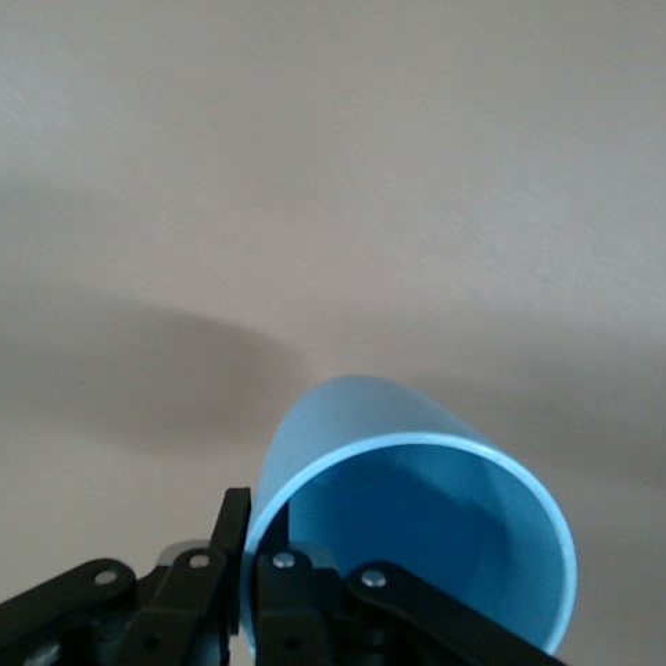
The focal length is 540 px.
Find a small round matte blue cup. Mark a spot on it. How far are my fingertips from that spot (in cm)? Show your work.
Where the fingertips would meet: at (255, 542), depth ≈ 16.4 cm
Small round matte blue cup: at (385, 477), depth ≈ 23.1 cm
Forward = object depth - fingertip depth = 23.1 - 16.4 = 6.7 cm
Right of the fingertips ≈ 5.2 cm
Down from the fingertips ≈ -0.3 cm
Total distance = √(forward² + right² + down²) = √(6.7² + 5.2² + (-0.3)²) = 8.5 cm
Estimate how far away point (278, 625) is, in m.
0.092
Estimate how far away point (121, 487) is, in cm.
29.4
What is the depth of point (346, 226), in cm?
27.3
